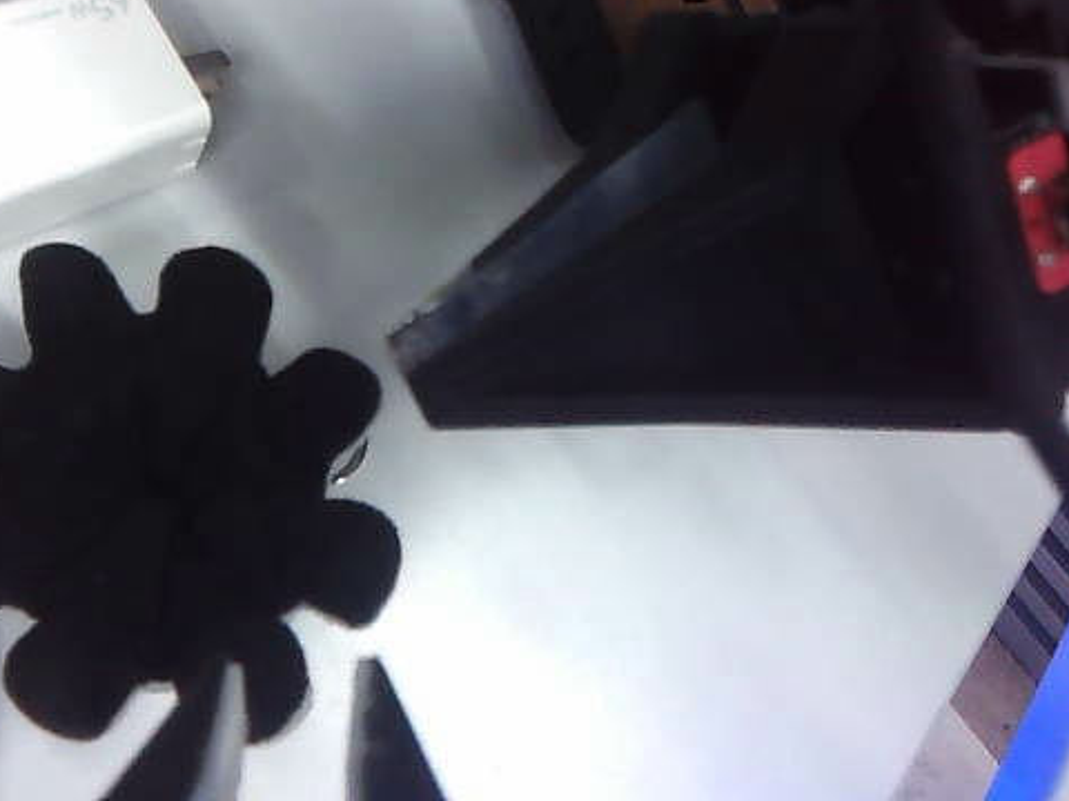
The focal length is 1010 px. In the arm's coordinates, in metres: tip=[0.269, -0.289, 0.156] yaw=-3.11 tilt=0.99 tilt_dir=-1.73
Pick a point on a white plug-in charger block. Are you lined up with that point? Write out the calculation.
White plug-in charger block: at (52, 105)
Going straight down, the gripper lands at: (163, 721)
Gap right in the image ≈ -0.041 m
Gap up in the image ≈ 0.116 m
Image right, in the arm's axes = (cos(yaw), sin(yaw)) = (cos(-3.11), sin(-3.11)) = (-1.000, -0.032)
Image up, in the arm's axes = (-sin(yaw), cos(yaw)) = (0.032, -1.000)
Move = gap right * image right + gap up * image up = -0.041 * (-1.000, -0.032) + 0.116 * (0.032, -1.000) = (0.045, -0.115) m
New position = tip + move = (0.269, -0.289) + (0.045, -0.115) = (0.314, -0.404) m
Length of the move = sqrt(0.045^2 + (-0.115)^2) = 0.123 m
Lined up (within 0.02 m)? 0.123 >= 0.02, so no
